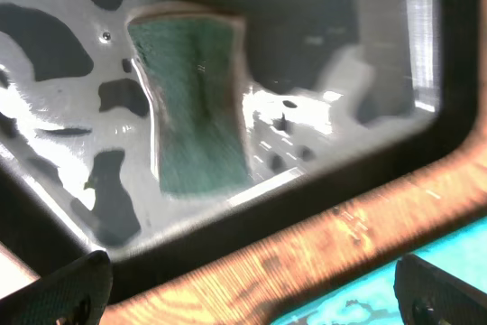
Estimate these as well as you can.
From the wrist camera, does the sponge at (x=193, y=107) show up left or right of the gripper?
left
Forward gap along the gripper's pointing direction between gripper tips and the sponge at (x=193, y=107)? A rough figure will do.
71 mm
